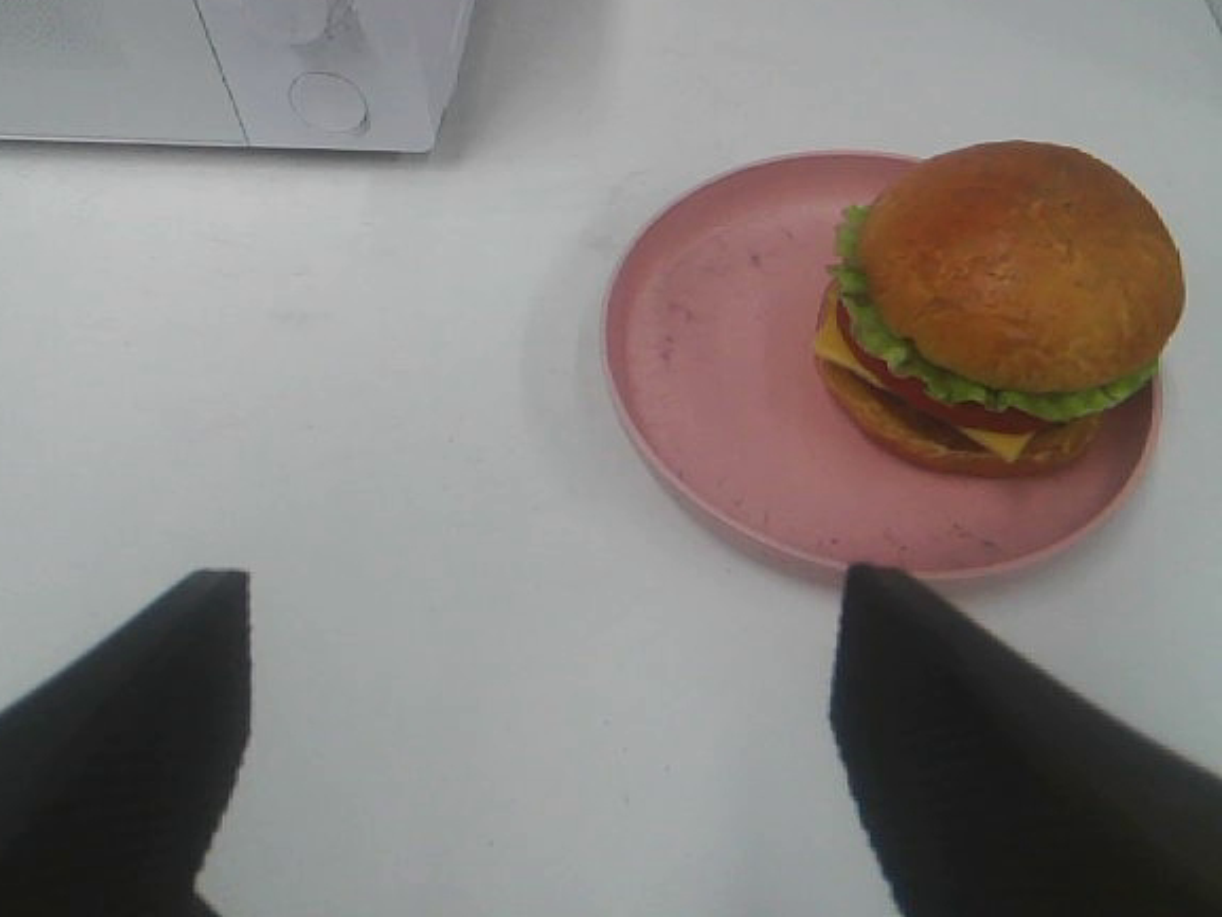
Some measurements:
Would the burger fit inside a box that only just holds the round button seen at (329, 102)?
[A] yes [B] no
B
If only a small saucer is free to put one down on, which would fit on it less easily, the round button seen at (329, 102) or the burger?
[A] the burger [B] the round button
A
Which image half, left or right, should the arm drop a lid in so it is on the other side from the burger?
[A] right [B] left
B
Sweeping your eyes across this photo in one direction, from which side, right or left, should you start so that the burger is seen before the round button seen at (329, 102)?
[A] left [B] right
B
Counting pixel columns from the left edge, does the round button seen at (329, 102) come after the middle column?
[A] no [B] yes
A
